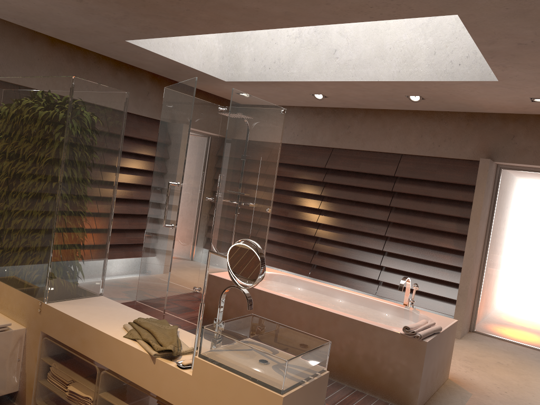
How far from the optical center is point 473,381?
13.0ft

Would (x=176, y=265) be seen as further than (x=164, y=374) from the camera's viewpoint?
Yes

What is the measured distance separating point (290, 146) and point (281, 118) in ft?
6.43

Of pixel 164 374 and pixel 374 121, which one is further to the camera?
pixel 374 121

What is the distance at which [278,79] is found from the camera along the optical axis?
16.6ft

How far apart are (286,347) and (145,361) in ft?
2.01

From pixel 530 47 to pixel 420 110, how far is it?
2.78 m

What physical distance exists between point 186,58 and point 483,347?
4394mm

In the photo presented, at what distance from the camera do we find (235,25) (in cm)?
340

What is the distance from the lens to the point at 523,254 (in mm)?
5302

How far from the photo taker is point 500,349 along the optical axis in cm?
498

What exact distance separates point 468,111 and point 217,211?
302 cm

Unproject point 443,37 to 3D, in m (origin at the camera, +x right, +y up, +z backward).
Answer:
(1.52, 1.44, -4.09)

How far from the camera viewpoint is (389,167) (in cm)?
591

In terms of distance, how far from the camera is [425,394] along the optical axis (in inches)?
131

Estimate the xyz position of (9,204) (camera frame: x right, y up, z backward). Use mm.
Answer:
(-1513, -14, -2718)

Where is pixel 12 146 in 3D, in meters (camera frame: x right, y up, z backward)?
(-1.50, 0.32, -2.73)

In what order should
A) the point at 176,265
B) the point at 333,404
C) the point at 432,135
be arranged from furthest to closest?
the point at 432,135, the point at 176,265, the point at 333,404

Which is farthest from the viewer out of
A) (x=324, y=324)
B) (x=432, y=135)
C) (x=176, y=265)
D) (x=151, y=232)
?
(x=432, y=135)

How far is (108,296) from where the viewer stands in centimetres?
483

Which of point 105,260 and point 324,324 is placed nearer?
point 105,260

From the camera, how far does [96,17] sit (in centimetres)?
370

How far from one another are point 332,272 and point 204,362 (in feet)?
15.2
